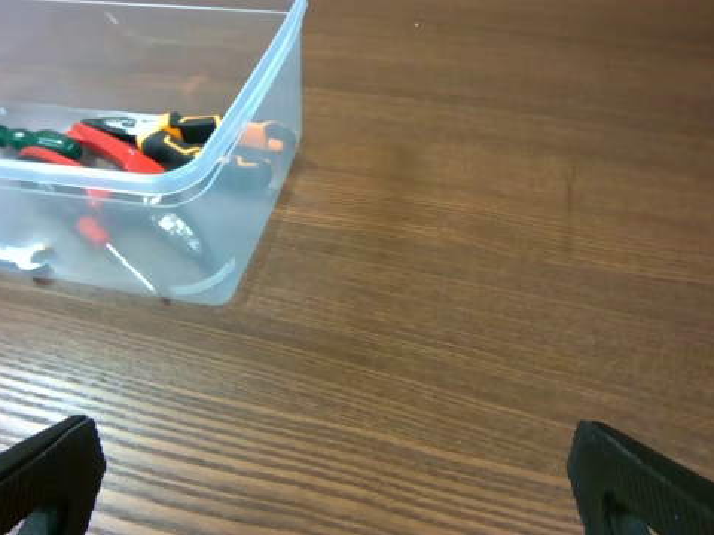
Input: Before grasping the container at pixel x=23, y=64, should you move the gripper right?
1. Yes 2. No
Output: 2
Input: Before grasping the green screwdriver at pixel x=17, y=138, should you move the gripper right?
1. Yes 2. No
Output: 2
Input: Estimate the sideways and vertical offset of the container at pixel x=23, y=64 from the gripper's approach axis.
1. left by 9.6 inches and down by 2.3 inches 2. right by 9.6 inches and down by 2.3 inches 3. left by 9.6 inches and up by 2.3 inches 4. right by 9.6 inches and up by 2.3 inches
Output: 3
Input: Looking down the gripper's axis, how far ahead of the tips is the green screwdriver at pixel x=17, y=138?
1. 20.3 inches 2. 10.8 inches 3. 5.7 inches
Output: 2
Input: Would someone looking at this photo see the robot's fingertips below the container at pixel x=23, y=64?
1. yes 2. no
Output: 1
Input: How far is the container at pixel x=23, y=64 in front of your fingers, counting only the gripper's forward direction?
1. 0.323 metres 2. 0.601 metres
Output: 1
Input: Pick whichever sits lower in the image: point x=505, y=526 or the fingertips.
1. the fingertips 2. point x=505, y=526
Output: 2
